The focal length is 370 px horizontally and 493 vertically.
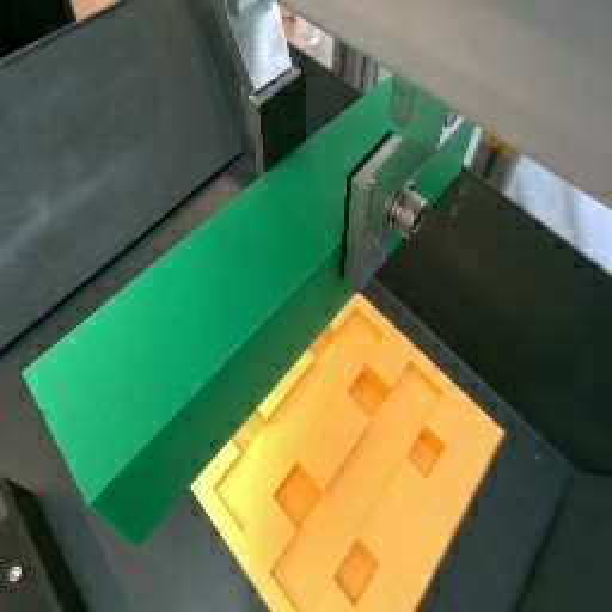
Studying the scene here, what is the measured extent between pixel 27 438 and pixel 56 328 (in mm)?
104

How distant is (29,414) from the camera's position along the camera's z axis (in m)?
0.413

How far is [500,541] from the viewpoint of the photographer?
363 mm

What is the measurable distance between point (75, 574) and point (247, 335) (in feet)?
1.193

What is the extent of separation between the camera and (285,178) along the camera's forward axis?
0.141 meters

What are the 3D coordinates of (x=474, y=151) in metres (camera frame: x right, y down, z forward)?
(0.187, -0.123, 0.395)

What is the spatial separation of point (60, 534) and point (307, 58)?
0.468 metres

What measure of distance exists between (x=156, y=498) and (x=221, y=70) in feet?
1.797

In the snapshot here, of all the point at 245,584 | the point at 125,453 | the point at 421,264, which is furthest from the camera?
the point at 421,264

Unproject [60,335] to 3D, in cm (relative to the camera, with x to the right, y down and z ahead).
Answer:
(-29.3, 2.8, 45.5)

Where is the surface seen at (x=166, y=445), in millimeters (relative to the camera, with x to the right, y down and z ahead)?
(-35, 28, 97)

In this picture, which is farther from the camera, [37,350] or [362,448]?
[37,350]

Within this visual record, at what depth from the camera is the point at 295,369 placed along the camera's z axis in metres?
0.380

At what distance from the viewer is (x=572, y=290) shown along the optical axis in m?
0.328

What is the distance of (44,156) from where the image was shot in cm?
45.3

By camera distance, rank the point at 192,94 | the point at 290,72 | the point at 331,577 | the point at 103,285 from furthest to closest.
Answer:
1. the point at 192,94
2. the point at 103,285
3. the point at 331,577
4. the point at 290,72

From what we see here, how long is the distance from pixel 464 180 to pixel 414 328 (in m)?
0.155

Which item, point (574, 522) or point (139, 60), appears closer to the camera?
point (574, 522)

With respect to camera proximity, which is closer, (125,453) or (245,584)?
(125,453)

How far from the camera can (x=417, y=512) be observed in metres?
0.323

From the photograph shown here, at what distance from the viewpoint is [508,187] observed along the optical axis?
1.230 feet

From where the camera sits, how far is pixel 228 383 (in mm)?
107

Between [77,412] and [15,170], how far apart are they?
0.466 metres
